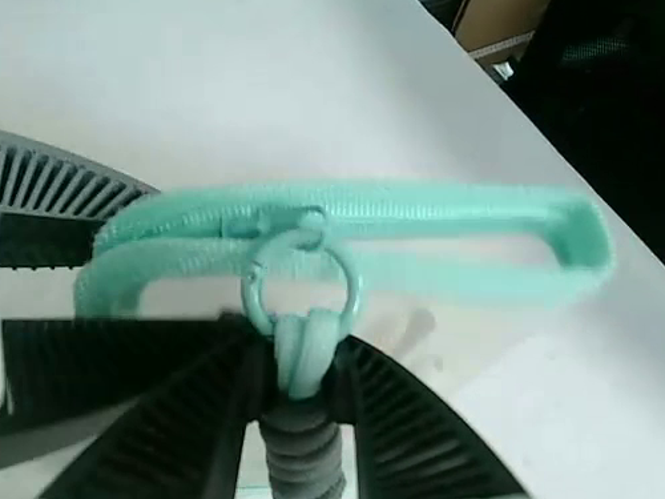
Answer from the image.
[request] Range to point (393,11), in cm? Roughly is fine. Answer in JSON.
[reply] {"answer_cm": 49}
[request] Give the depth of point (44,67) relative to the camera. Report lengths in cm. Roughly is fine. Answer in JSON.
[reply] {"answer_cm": 37}
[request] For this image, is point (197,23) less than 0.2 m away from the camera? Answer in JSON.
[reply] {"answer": false}
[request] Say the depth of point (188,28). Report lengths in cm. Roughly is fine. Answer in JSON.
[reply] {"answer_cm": 42}
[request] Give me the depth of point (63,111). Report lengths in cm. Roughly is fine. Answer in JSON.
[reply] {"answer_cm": 36}
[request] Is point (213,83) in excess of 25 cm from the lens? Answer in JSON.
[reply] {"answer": true}
